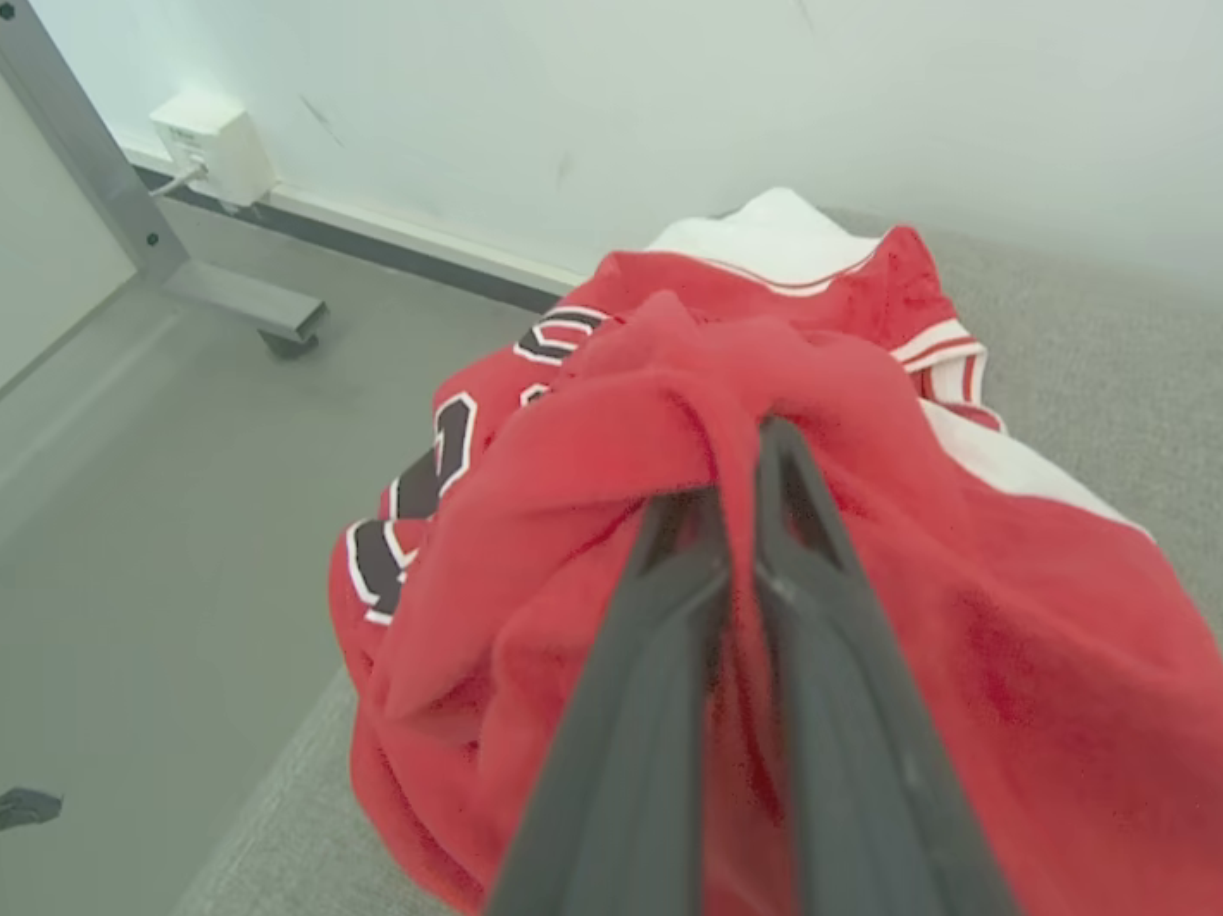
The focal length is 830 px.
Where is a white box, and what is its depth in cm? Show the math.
Location: (209, 143)
Opposite edges: (194, 91), (233, 207)
Apparent span = √((233 − 194)² + (207 − 91)²) = 122 px
Actual span ≈ 10.8 cm
Depth = focal length × actual span / apparent span = 830 × 10.8 / 122 = 73.5 cm
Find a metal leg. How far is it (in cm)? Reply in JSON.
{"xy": [68, 126], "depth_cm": 66.1}
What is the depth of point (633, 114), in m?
0.593
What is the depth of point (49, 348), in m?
0.718
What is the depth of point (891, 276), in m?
0.312
